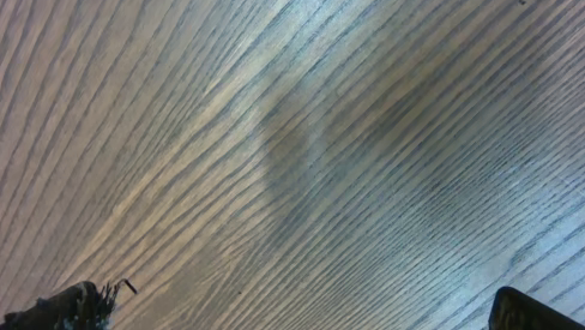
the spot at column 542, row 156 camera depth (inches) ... 6.8
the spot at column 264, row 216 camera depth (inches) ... 8.3
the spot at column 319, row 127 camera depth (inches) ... 7.5
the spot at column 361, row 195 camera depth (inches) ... 7.7
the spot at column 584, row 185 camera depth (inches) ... 6.8
